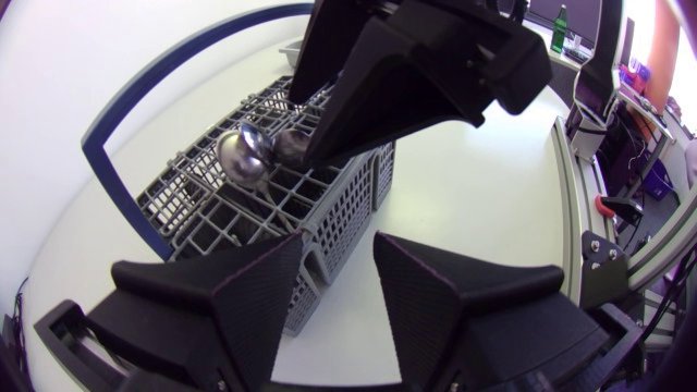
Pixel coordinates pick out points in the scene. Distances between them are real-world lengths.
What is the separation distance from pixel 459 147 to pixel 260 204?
30.0 centimetres

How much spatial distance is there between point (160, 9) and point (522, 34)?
756 mm

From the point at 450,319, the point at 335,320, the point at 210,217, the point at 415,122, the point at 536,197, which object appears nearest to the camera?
the point at 450,319

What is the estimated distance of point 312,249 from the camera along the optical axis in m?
0.15

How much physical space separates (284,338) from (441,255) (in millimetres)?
192

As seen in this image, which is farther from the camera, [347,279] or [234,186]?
[347,279]

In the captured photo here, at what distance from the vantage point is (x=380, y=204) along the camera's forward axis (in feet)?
0.91

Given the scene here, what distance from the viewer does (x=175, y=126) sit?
465 mm

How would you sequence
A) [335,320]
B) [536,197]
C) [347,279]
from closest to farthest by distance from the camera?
[335,320]
[347,279]
[536,197]

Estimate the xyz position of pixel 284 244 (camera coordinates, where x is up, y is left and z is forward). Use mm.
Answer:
(-24, 19, 84)

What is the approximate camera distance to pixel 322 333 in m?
0.19

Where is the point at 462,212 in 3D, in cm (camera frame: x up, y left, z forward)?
(-4.1, -14.5, 26.2)

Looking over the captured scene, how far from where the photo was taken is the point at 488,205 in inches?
10.38

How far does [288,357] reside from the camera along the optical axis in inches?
6.89

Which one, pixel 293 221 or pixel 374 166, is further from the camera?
pixel 374 166

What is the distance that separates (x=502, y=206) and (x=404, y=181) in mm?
134

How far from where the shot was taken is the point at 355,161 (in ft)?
0.56

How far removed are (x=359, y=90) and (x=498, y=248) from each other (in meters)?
0.24

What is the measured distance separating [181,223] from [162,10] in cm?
66.3

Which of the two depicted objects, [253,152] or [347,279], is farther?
[347,279]

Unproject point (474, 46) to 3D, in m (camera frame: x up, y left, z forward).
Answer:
(0.042, -0.043, 0.062)

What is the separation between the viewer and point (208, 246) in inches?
5.49

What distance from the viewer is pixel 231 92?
1.760 ft
